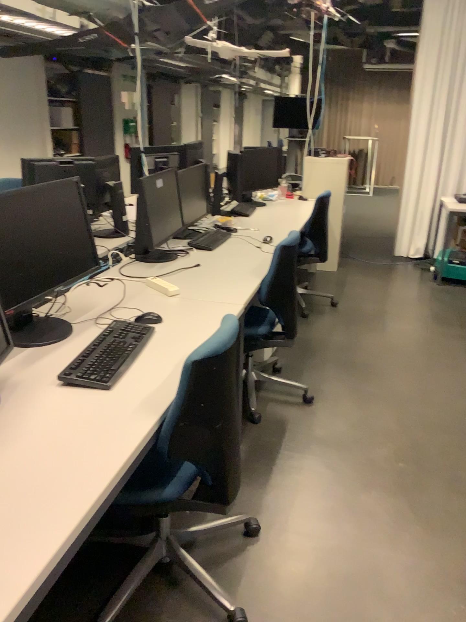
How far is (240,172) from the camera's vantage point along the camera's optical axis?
174 inches

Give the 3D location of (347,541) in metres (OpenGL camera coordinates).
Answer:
(0.43, -0.88, -1.91)

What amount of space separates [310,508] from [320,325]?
1.98 metres

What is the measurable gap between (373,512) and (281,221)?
2.28 m

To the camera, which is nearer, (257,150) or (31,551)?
(31,551)

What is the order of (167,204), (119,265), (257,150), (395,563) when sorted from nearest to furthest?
(395,563) < (119,265) < (167,204) < (257,150)

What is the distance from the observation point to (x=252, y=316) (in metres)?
2.61

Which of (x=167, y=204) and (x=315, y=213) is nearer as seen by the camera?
(x=167, y=204)

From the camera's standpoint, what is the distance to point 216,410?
1.47 m

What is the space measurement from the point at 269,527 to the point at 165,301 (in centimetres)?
101

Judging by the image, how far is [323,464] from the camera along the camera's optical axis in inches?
92.5

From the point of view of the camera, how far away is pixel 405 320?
13.2ft

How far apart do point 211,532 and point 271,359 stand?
1.39 meters

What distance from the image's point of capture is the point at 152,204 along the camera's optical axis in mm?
2926

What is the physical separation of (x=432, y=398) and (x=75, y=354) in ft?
6.86

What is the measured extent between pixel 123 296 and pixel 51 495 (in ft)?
4.17

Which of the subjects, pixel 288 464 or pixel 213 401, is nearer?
pixel 213 401

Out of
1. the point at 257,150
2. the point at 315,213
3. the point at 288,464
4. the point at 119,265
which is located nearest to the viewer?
the point at 288,464

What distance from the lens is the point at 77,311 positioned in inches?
82.0

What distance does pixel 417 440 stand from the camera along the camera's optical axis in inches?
100

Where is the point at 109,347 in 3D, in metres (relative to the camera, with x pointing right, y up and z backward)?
(-0.41, -0.15, -1.73)

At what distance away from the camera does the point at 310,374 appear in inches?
125

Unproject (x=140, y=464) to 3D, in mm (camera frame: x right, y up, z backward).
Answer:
(-250, -438, -1411)
